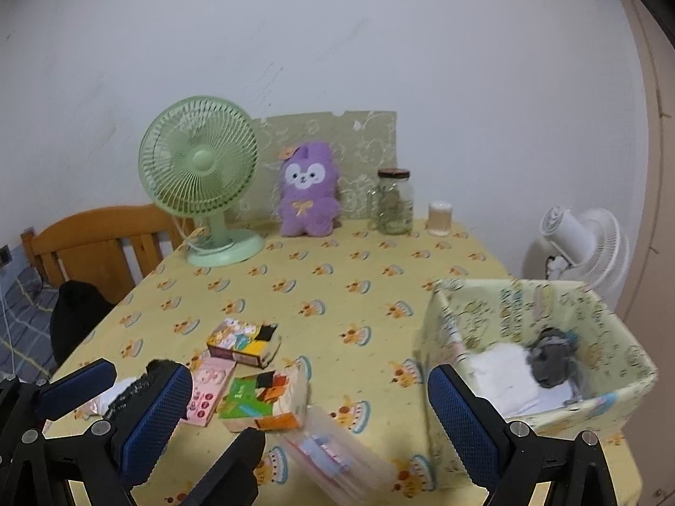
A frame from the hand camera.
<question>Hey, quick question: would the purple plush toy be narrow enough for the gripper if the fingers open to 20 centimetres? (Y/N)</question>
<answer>Y</answer>
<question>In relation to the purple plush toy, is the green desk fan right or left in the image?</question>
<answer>left</answer>
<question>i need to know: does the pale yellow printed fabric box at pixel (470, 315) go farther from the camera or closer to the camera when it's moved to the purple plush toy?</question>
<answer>farther</answer>
